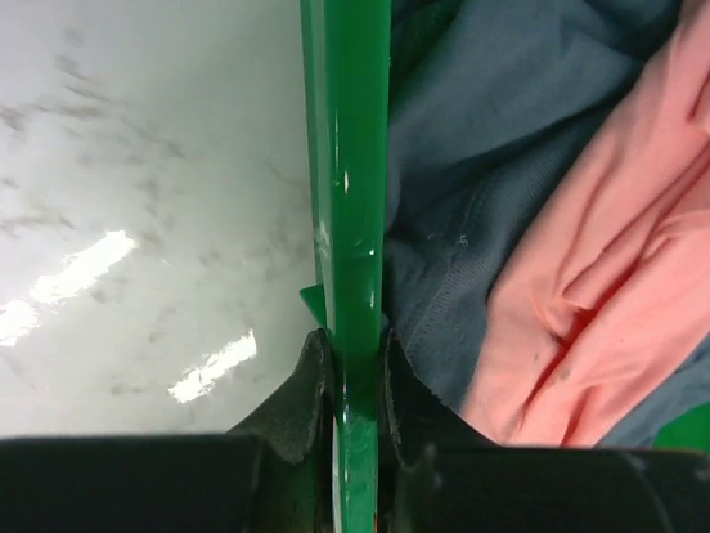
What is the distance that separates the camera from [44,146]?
0.425 ft

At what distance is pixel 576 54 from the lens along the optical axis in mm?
137

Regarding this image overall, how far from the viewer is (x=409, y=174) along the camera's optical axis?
0.485ft

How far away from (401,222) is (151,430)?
0.405ft

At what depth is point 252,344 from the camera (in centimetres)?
18.8

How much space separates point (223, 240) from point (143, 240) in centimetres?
2.4

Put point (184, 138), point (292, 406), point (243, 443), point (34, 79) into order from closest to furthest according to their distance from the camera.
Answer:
point (243, 443), point (292, 406), point (34, 79), point (184, 138)

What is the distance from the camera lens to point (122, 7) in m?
0.12

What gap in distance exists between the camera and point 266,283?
6.99 inches

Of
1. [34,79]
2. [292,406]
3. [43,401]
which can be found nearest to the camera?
[292,406]

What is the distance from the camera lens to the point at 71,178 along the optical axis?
136 millimetres

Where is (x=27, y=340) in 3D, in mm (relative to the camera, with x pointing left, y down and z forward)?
(99, 22, 152)

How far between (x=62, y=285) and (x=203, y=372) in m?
0.06

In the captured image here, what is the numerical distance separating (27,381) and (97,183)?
2.79 inches

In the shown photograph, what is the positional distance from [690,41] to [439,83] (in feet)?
0.25

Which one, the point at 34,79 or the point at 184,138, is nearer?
the point at 34,79

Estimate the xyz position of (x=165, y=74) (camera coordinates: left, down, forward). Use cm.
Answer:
(4.9, -5.0, 13.3)

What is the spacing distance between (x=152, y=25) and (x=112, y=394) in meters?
0.12

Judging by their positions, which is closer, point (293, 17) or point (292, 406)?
point (292, 406)

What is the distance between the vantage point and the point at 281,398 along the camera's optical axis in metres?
0.10

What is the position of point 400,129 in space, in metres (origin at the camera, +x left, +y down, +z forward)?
(-0.012, -0.037, 0.139)

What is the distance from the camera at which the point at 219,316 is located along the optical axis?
176mm

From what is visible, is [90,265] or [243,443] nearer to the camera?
[243,443]
